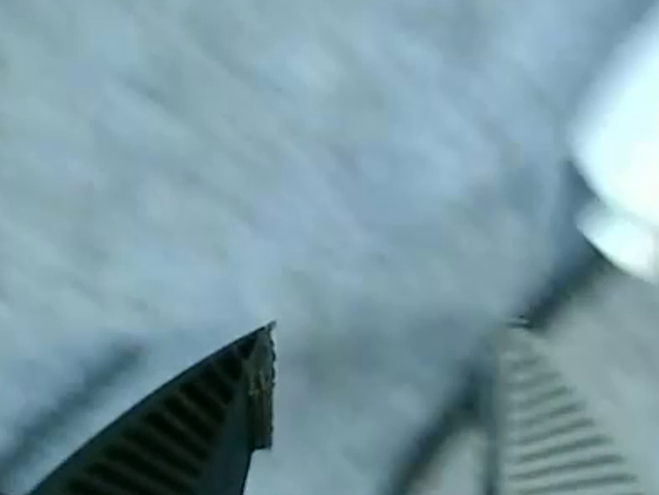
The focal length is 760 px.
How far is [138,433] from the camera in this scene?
0.333ft

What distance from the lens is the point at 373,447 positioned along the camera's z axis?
0.494ft

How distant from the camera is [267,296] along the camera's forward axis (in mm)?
128

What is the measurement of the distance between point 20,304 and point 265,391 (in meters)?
0.041

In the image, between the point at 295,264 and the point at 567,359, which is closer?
the point at 295,264

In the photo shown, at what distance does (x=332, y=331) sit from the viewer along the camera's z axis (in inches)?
5.28

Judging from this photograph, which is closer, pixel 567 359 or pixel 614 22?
pixel 614 22

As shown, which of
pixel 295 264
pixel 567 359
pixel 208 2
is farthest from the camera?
pixel 567 359

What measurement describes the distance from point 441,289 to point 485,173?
23 millimetres

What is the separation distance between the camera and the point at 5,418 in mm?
130

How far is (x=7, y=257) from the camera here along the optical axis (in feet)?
0.378

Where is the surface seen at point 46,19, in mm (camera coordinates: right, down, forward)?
(-37, -30, 99)

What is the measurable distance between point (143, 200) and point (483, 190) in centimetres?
5.5

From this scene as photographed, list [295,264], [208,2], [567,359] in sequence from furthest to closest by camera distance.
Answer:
[567,359]
[295,264]
[208,2]

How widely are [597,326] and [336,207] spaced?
0.059 metres

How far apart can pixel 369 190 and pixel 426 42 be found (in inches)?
0.96

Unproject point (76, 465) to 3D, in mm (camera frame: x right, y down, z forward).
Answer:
(-32, 27, 94)

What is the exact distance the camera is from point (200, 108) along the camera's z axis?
0.358ft

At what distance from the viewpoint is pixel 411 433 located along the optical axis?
15.1 centimetres

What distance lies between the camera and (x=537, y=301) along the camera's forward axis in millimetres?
140

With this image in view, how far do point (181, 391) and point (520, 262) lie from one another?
0.063 meters

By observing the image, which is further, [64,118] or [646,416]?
[646,416]

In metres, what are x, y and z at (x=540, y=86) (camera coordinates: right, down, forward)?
(0.032, -0.025, 0.118)
